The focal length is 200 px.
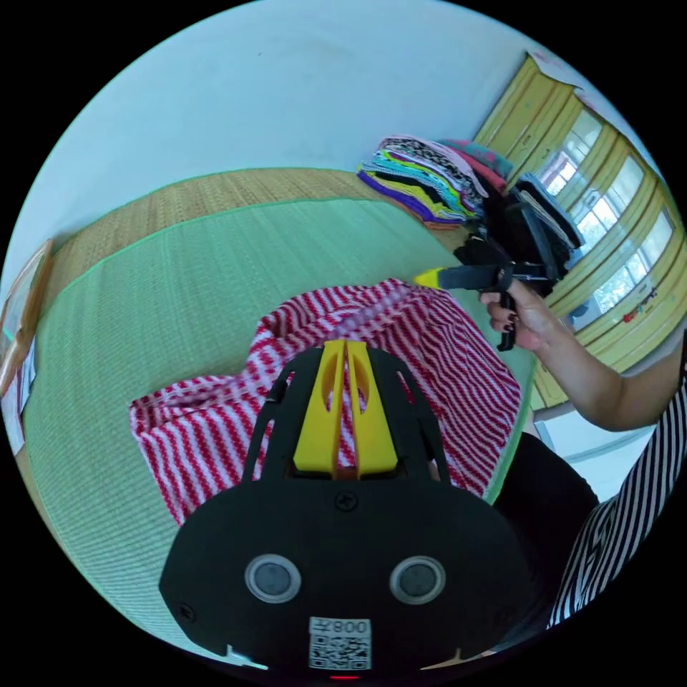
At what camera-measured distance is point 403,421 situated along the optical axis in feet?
0.246

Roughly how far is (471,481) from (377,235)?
599 millimetres

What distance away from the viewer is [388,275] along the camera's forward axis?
426 millimetres

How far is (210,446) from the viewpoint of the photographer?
7.19 inches

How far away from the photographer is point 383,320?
0.331 meters

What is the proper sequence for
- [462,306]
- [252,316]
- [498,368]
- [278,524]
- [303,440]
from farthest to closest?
[462,306]
[498,368]
[252,316]
[303,440]
[278,524]

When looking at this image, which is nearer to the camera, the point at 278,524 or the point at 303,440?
the point at 278,524

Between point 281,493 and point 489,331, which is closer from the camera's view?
point 281,493

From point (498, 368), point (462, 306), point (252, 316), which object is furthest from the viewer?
point (462, 306)

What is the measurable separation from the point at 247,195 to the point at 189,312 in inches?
16.37

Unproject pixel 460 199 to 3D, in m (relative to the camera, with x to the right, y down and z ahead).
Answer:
(0.437, -0.584, 0.568)

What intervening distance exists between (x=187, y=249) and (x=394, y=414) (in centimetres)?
45.4

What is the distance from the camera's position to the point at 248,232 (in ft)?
1.171

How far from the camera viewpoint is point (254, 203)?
0.410 meters

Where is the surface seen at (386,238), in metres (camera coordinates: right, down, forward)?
(0.111, -0.315, 0.507)

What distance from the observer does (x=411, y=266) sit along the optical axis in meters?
0.478

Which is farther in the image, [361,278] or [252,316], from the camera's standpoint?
[361,278]

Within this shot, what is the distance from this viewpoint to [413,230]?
60.2 centimetres

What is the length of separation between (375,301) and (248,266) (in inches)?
9.30

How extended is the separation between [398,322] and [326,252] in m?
0.214

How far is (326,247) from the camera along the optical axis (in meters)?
0.406

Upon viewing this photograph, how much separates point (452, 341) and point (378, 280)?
0.200 meters

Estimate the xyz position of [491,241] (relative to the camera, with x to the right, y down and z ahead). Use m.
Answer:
(0.759, -0.576, 0.801)
